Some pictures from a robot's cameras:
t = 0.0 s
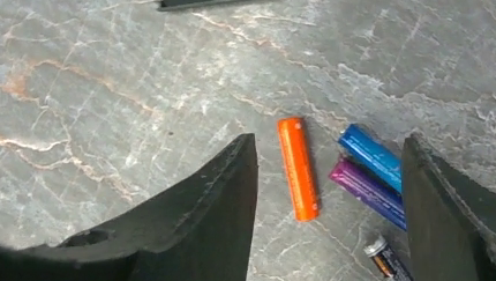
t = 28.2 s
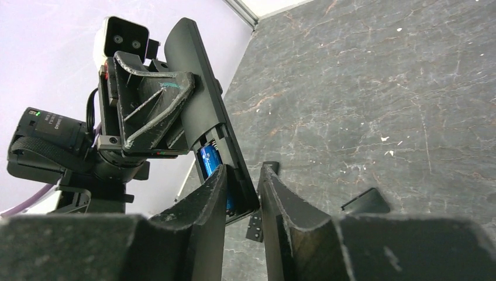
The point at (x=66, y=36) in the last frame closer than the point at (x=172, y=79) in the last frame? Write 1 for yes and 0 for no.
0
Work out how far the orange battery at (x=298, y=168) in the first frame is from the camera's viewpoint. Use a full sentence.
The camera's distance to the orange battery at (x=298, y=168) in the first frame comes out to 20.9 cm.
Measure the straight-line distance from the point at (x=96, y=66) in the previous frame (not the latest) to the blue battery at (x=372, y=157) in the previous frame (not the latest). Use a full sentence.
Between the point at (x=96, y=66) in the previous frame (not the latest) and the blue battery at (x=372, y=157) in the previous frame (not the latest), the distance is 13.1 cm.
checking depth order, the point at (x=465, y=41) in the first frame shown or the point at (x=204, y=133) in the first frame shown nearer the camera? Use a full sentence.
Of the point at (x=204, y=133) in the first frame shown and the point at (x=465, y=41) in the first frame shown, the one nearer the lens is the point at (x=465, y=41) in the first frame shown.
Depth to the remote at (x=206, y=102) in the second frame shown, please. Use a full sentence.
The distance between the lens and the remote at (x=206, y=102) in the second frame shown is 16.3 cm.
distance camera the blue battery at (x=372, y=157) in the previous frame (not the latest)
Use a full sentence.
The z-distance from the camera to the blue battery at (x=372, y=157) in the previous frame (not the latest) is 20.0 cm.
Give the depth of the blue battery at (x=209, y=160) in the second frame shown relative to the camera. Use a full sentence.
Along the camera's viewing axis, the blue battery at (x=209, y=160) in the second frame shown is 15.9 cm out.
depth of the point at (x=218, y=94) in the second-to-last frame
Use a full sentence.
The distance from the camera to the point at (x=218, y=94) in the second-to-last frame is 22.5 cm.
